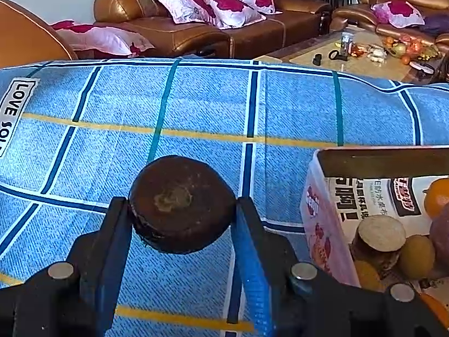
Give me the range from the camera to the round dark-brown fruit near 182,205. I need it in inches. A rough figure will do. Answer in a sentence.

The camera is separated from the round dark-brown fruit near 182,205 by 4 inches.

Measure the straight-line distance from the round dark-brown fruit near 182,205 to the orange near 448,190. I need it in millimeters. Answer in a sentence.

The distance separating the round dark-brown fruit near 182,205 and the orange near 448,190 is roughly 209 millimeters.

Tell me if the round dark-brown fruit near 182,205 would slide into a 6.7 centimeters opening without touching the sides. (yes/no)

Yes

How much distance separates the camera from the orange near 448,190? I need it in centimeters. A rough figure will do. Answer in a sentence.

The orange near 448,190 lies at roughly 18 centimeters from the camera.

